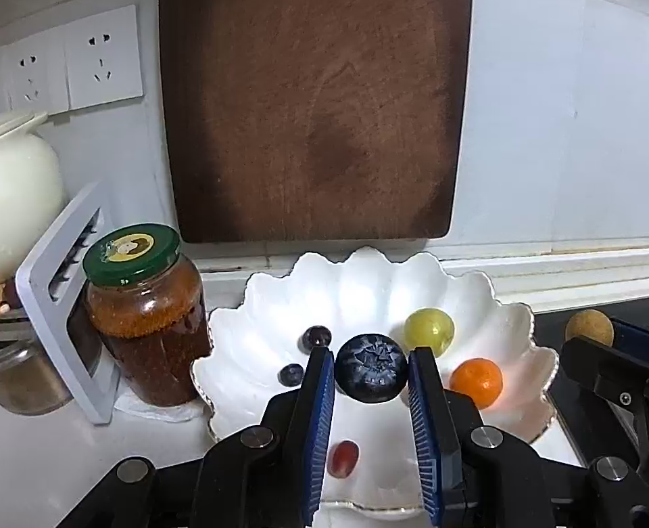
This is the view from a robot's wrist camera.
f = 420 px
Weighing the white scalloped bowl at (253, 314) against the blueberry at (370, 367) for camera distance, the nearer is the blueberry.
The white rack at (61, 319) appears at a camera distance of 270 mm.
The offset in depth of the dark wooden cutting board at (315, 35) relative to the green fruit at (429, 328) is -54 mm.
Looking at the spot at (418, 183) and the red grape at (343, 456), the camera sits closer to the red grape at (343, 456).
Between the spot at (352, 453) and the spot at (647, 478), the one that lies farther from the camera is the spot at (352, 453).
